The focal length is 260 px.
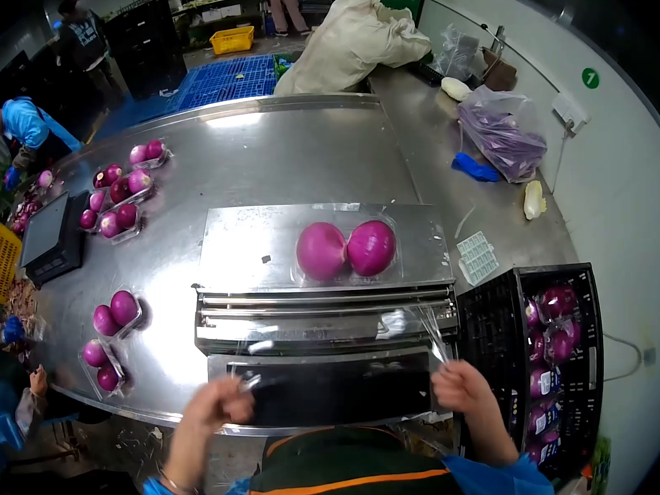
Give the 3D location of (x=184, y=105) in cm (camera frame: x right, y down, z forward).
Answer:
(-149.3, -151.3, 207.1)

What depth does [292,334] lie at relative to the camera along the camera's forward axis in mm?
413

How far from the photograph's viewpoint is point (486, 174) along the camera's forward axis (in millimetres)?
827

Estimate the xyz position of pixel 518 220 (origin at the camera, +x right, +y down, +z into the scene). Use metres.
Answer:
(0.760, -0.115, 0.822)

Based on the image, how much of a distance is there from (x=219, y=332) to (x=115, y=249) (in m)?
0.587

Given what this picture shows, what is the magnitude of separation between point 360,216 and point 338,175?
29.2cm

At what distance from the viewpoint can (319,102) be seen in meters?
0.945

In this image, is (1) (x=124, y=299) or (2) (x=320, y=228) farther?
(1) (x=124, y=299)

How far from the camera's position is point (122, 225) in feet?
2.051

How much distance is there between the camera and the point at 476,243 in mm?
643

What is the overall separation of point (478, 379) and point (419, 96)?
5.943 ft

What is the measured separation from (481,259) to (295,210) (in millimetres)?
519

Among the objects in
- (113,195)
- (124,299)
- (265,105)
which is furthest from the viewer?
(265,105)

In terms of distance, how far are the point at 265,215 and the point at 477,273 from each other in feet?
1.855

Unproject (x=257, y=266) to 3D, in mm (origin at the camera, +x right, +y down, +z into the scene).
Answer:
(-132, 34, 455)

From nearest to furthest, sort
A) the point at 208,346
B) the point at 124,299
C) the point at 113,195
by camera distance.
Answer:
1. the point at 208,346
2. the point at 124,299
3. the point at 113,195

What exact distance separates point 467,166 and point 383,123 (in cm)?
36.3

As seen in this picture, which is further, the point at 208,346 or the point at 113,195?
the point at 113,195

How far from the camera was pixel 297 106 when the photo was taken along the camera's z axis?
0.934 meters

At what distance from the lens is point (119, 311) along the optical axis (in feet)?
1.581

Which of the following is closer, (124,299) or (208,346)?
(208,346)

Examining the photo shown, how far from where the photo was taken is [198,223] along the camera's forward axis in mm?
669

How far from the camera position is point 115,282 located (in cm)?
59.0
